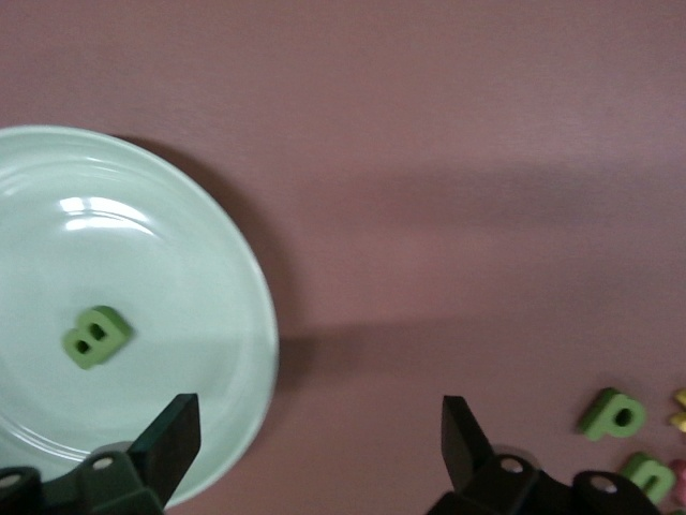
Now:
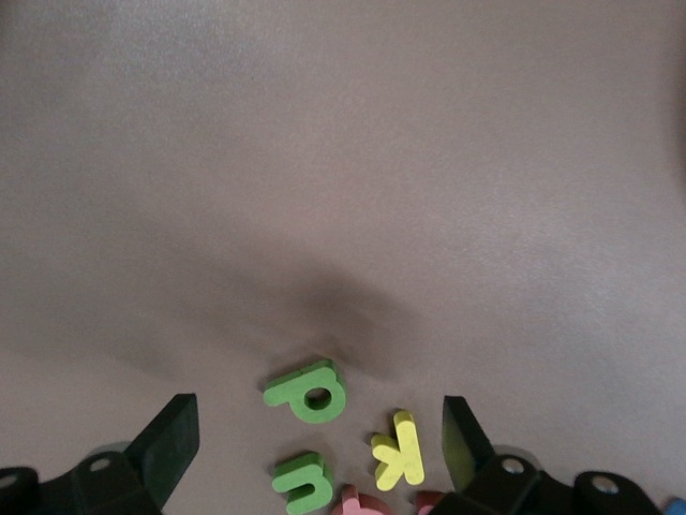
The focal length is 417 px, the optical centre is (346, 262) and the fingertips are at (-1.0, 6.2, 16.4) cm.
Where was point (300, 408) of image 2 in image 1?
[613, 430]
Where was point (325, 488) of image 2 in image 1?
[665, 472]
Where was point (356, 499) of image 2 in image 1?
out of view
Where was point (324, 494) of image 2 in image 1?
[666, 476]
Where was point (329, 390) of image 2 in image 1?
[628, 407]
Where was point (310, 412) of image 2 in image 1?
[622, 429]
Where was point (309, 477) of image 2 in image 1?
[650, 472]
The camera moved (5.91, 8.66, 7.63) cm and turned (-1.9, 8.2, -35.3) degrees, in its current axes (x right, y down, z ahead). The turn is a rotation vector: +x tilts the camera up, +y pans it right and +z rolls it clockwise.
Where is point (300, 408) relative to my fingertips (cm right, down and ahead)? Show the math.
Match in image 1: (613, 430)
Lens distortion: small
Without the rotation = (613, 430) rotated by (1.9, -8.2, 35.3) degrees = (408, 503)
Disparity in x = 408 - 300 = 108 px
Pixels from centre = 408 - 346 = 62 px
Depth = (focal length * move right - pixels from centre * move ahead) / disparity = (417 * 5.91 - 62 * 7.63) / 108 = (2464.47 - 473.06) / 108 = 1991.41 / 108 = 18.4 cm
Right of the camera = (x - centre x) * depth / focal length = (300 - 346) * 18.4 / 417 = -2.0 cm
Down from the camera = (y - centre y) * depth / focal length = (408 - 262) * 18.4 / 417 = 6.4 cm
From the fingertips = (right, down, depth) - fingertips = (-2.0, 6.4, 18.4) - (-1.0, 6.2, 16.4) = (-1.0, 0.2, 2.0) cm
Between the fingers? no
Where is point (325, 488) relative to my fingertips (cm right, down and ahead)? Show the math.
Match in image 1: (665, 472)
Lens distortion: small
Without the rotation = (665, 472) rotated by (1.9, -8.2, 35.3) degrees = (423, 558)
Disparity in x = 423 - 325 = 98 px
Pixels from centre = 423 - 346 = 77 px
Depth = (focal length * move right - pixels from centre * move ahead) / disparity = (417 * 5.91 - 77 * 7.63) / 98 = (2464.47 - 587.51) / 98 = 1876.96 / 98 = 19.2 cm
Right of the camera: about -1.0 cm
Down from the camera: about 10.6 cm
From the fingertips = (right, down, depth) - fingertips = (-1.0, 10.6, 19.2) - (-1.0, 6.2, 16.4) = (0.0, 4.4, 2.8) cm
Between the fingers? no
